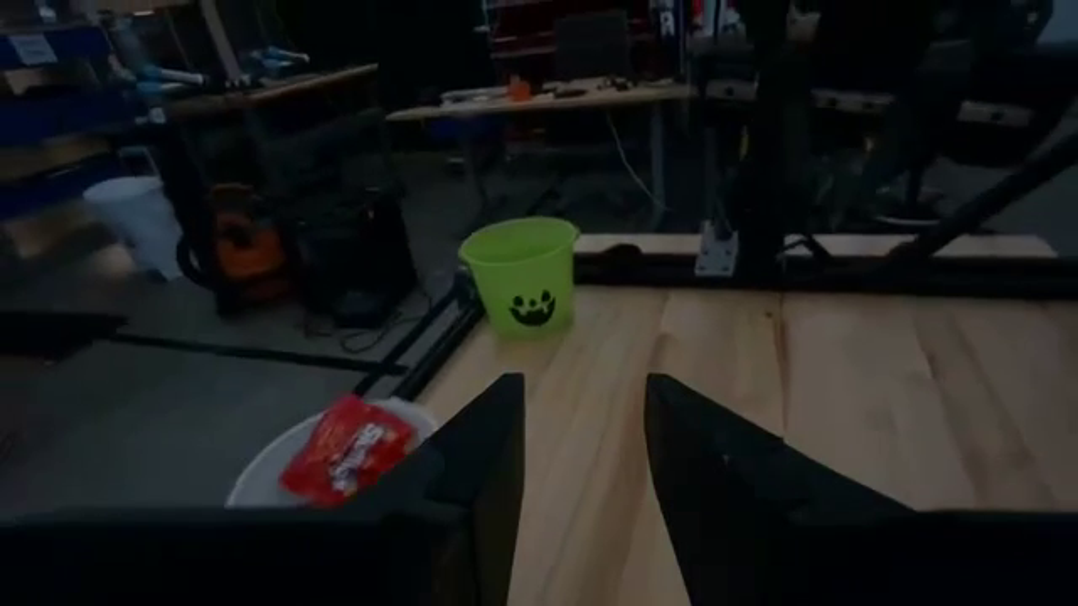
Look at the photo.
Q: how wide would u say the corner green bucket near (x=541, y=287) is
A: Approx. 12.1 centimetres
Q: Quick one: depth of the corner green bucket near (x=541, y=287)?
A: Approx. 66.2 centimetres
